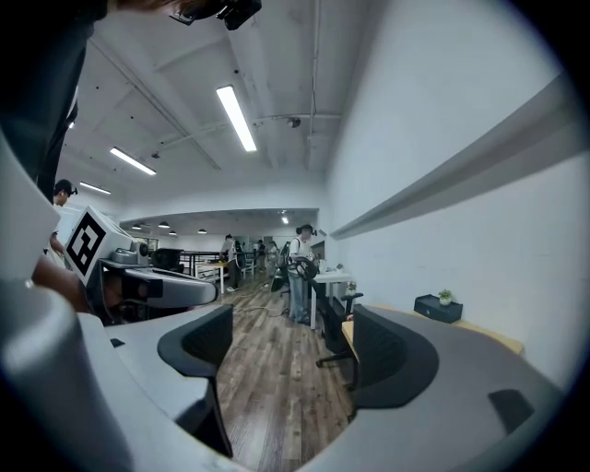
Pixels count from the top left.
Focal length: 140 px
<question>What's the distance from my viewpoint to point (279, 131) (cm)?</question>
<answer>212.7</answer>
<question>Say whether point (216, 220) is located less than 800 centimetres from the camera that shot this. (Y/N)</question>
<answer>Y</answer>
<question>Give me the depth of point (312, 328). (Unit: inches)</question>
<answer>67.1</answer>
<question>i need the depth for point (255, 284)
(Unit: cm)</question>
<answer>413.6</answer>
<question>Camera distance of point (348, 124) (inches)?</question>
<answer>56.6</answer>
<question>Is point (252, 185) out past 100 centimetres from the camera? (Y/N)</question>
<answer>Y</answer>
